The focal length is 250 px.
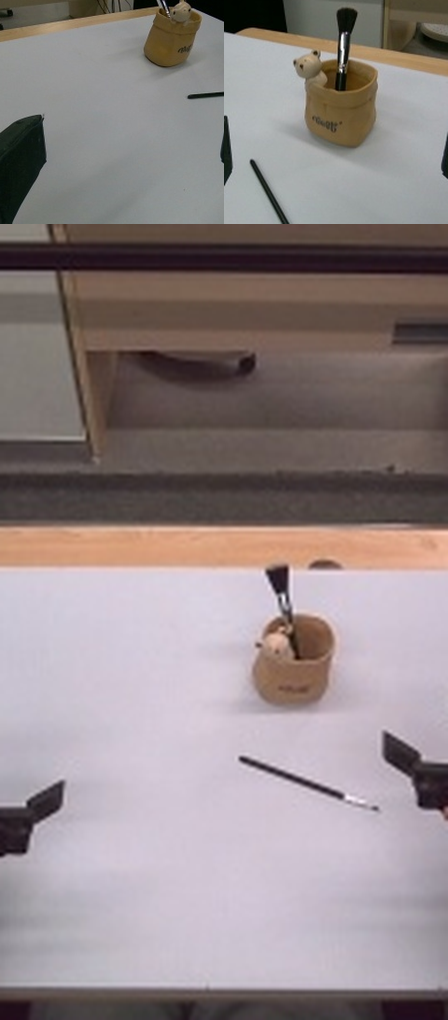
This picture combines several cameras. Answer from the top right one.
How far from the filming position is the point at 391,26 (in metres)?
1.540

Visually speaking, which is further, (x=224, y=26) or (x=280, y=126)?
(x=224, y=26)

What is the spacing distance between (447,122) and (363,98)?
0.419 feet

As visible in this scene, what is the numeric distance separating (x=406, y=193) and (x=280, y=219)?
11.8cm

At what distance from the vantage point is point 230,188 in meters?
0.250

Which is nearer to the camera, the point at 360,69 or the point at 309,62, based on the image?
the point at 309,62

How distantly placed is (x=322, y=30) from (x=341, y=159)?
1.518 m

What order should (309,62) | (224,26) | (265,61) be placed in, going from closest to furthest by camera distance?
(309,62) < (265,61) < (224,26)

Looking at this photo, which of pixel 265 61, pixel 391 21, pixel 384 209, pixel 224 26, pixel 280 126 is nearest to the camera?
pixel 384 209

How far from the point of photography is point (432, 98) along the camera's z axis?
355mm

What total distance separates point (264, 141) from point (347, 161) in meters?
0.107

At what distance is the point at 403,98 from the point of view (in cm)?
36.0

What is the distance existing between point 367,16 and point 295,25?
1.711ft

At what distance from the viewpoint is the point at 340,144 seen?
11.12 inches

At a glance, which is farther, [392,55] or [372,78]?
[392,55]

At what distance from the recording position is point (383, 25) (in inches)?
58.97

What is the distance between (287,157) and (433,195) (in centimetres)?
15.2

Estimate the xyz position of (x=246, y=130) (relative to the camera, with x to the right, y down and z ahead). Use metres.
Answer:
(-0.119, 0.024, 0.323)

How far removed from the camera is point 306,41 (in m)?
0.599

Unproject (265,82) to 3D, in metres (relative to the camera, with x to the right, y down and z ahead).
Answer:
(-0.121, -0.052, 0.421)

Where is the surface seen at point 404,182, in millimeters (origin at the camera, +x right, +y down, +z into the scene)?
(66, 68, 248)

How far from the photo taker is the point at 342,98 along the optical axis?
24.5 cm

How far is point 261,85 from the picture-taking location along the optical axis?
0.413 m
